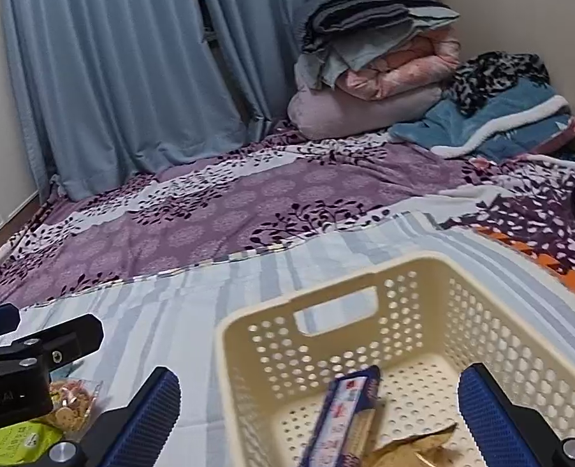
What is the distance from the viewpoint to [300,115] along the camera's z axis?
1.416 metres

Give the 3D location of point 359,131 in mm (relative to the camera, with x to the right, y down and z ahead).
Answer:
(250, -367, 1352)

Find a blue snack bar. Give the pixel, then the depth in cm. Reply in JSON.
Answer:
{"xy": [337, 435], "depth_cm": 24.5}

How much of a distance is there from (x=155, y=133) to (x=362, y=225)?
1104mm

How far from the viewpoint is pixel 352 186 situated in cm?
100.4

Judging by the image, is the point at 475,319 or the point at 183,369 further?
the point at 183,369

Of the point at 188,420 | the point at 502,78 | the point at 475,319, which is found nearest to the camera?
the point at 475,319

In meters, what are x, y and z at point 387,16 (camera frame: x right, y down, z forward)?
(0.310, -0.711, 1.111)

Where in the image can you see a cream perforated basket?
(321, 307)

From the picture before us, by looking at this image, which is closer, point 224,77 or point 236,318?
point 236,318

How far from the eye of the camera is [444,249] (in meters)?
0.533

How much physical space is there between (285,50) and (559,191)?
4.028 ft

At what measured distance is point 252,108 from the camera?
153.1cm

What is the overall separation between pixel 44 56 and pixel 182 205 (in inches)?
38.83

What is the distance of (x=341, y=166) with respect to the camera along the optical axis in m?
1.136

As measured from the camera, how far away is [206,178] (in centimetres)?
132.9

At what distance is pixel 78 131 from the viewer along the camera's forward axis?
4.739 ft

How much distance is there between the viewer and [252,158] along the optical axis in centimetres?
139.2

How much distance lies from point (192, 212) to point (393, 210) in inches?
21.91
